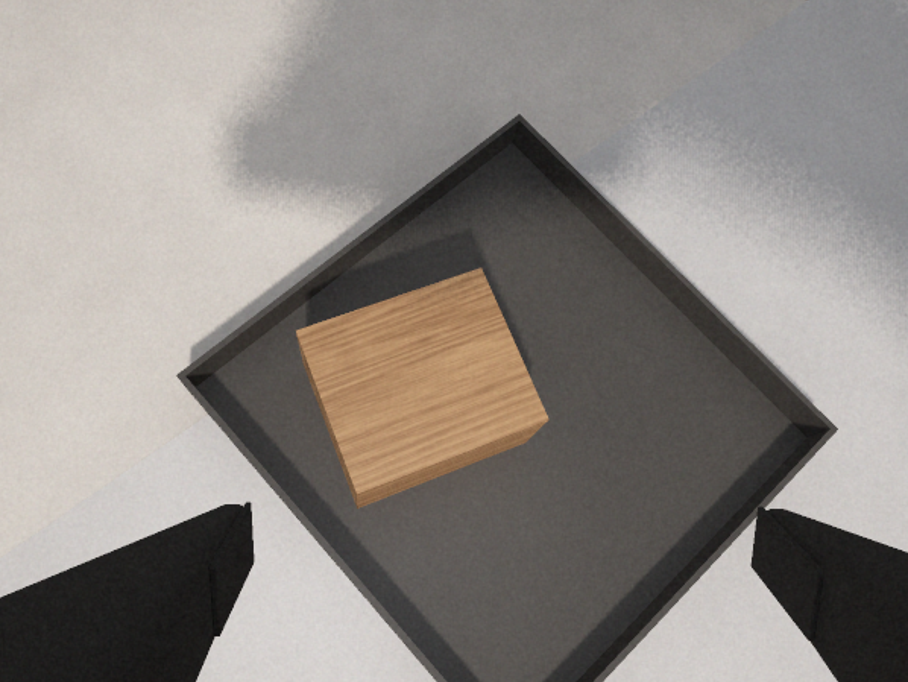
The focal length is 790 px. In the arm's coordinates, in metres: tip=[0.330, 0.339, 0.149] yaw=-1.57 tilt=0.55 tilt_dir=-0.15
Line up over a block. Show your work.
Block: pixel (419, 386)
Where the gripper would land: (419, 576)
Error right in the picture ≈ -0.003 m
Error up in the picture ≈ 0.054 m
Picture right, in the arm's axes = (cos(yaw), sin(yaw)) = (cos(-1.57), sin(-1.57)) = (0.001, -1.000)
Picture up, in the arm's axes = (-sin(yaw), cos(yaw)) = (1.000, 0.001)
Move = error right × picture right + error up × picture up = -0.003 × (0.001, -1.000) + 0.054 × (1.000, 0.001) = (0.054, 0.003) m
New position = tip + move = (0.330, 0.339) + (0.054, 0.003) = (0.384, 0.342) m
Distance to move = √(0.054² + 0.003²) = 0.054 m
Lined up already (within 0.02 m)? 0.054 ≥ 0.02, so no
